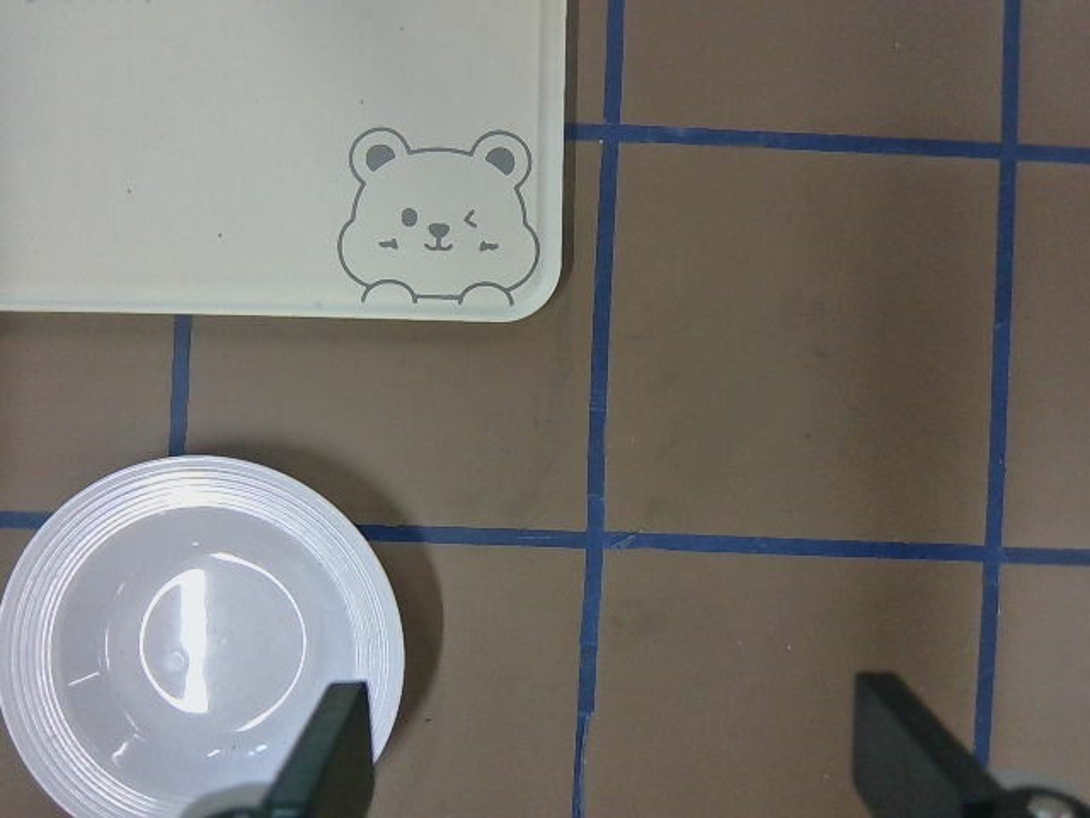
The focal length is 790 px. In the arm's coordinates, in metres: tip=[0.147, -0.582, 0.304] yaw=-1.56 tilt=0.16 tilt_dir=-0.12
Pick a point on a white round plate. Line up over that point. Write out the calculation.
White round plate: pixel (183, 612)
Spot straight below the gripper: (561, 533)
Gap right in the picture ≈ -0.221 m
Gap up in the picture ≈ -0.039 m
Picture right, in the arm's axes = (cos(yaw), sin(yaw)) = (cos(-1.56), sin(-1.56)) = (0.011, -1.000)
Picture up, in the arm's axes = (-sin(yaw), cos(yaw)) = (1.000, 0.011)
Move = gap right × picture right + gap up × picture up = -0.221 × (0.011, -1.000) + (-0.039) × (1.000, 0.011) = (-0.041, 0.221) m
Goal = tip + move = (0.147, -0.582) + (-0.041, 0.221) = (0.106, -0.361) m
Length of the move = √((-0.041)² + 0.221²) = 0.225 m
Lined up before moving (within 0.02 m)? 0.225 ≥ 0.02, so no
